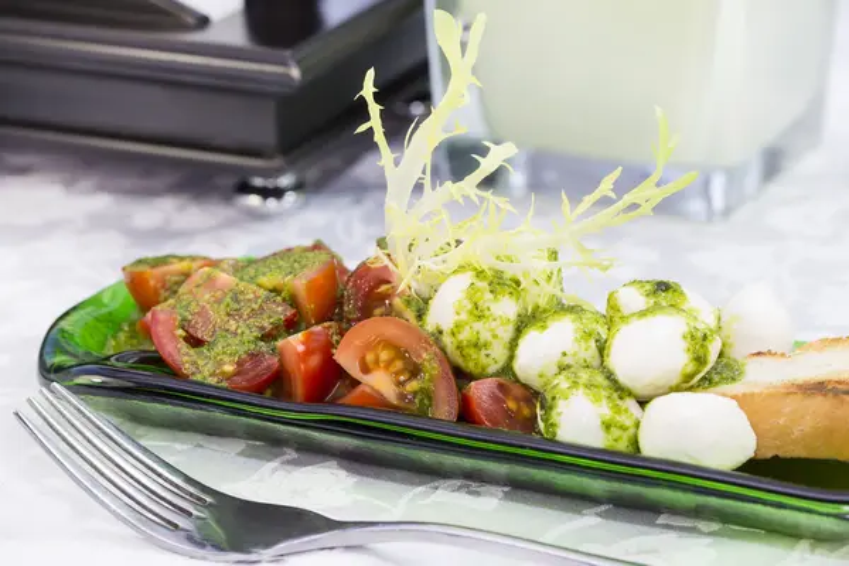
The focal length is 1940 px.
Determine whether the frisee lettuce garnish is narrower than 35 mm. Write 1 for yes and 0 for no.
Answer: 0
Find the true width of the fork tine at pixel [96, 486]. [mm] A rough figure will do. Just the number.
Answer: 4
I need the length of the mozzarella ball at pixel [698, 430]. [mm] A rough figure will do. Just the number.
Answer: 24
